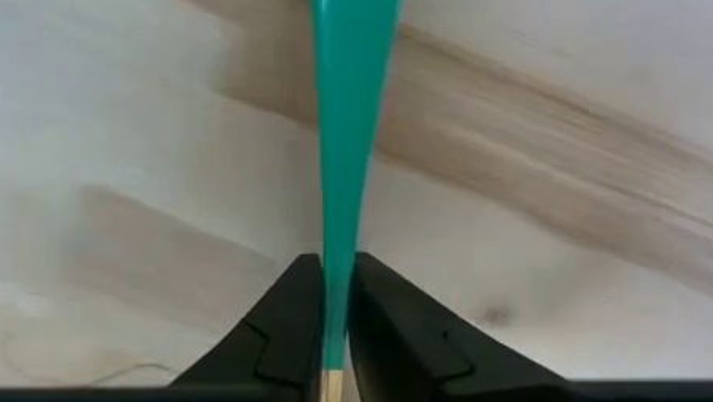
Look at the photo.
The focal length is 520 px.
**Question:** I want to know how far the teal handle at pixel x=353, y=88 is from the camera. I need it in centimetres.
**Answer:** Looks like 9.8 centimetres.

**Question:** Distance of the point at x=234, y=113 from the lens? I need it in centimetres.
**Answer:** 10.8 centimetres.

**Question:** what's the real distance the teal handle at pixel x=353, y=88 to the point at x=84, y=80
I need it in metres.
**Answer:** The distance is about 0.058 metres.

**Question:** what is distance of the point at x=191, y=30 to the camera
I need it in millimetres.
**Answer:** I'd estimate 101 millimetres.

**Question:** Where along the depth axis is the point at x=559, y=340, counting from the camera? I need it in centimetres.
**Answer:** That's 13.2 centimetres.

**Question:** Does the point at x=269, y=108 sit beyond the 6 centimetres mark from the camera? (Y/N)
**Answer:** Y

